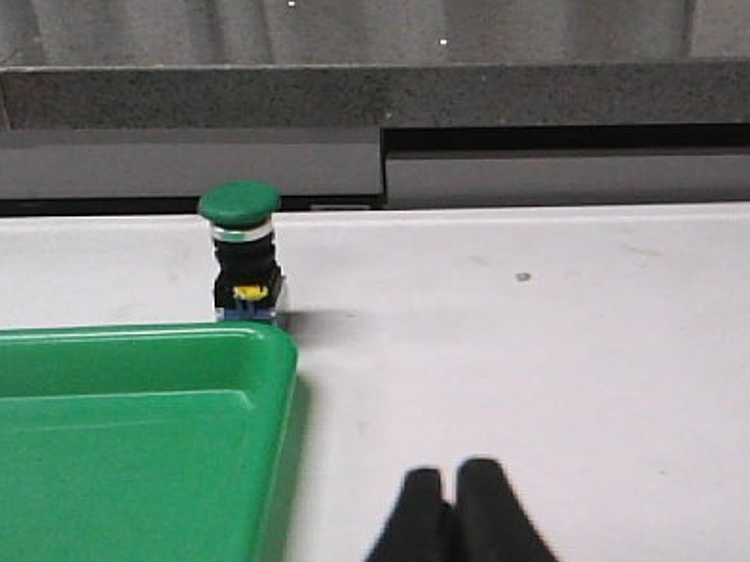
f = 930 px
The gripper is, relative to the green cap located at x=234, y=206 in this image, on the right.
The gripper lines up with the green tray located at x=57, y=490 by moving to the left.
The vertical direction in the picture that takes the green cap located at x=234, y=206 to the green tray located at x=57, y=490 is down.
